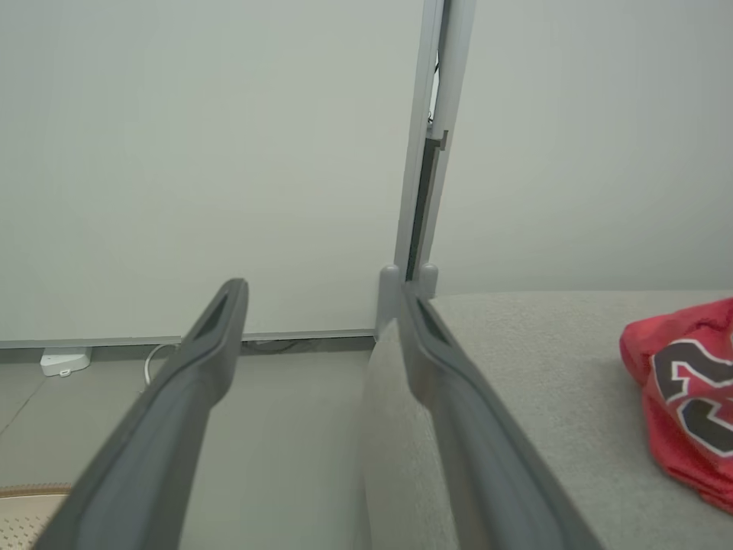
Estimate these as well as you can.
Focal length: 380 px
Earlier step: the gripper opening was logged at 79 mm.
What distance is the numbered jersey at (x=717, y=398) from the camera at? -> Approx. 9.1 inches.
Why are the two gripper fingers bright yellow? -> They aren't yellow; they're grey.
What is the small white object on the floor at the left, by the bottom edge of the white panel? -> It looks like a small white plastic box or foot, but its exact use isn't clear.
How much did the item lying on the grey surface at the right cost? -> The photo can't show its price.
Need depth of the spot at (x=541, y=367) from the camera. -> Approx. 14.0 inches.
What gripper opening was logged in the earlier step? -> 79 mm.
